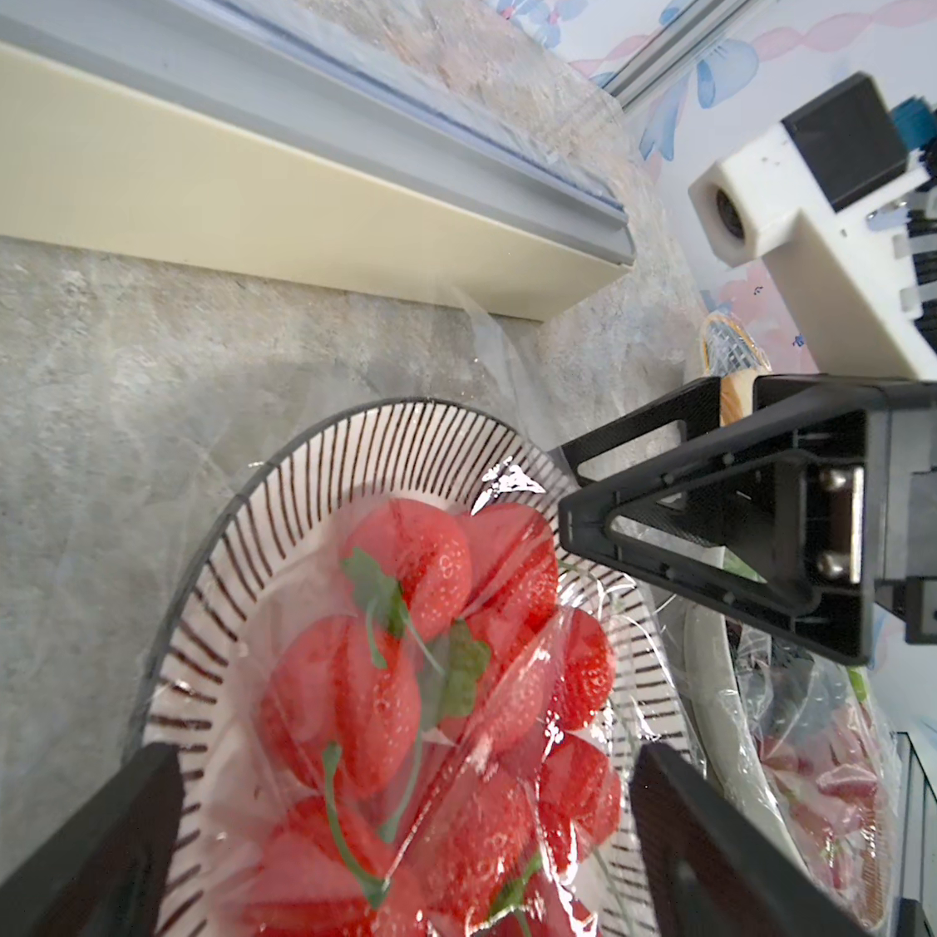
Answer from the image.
| the wrap at x=487, y=699 left/right of gripper | Right. |
| claw tip to the strawberries at x=384, y=673 distance | 0.039m. |
| the wrap at x=487, y=699 offset from the fingertips along pointing direction | 0.042m. |
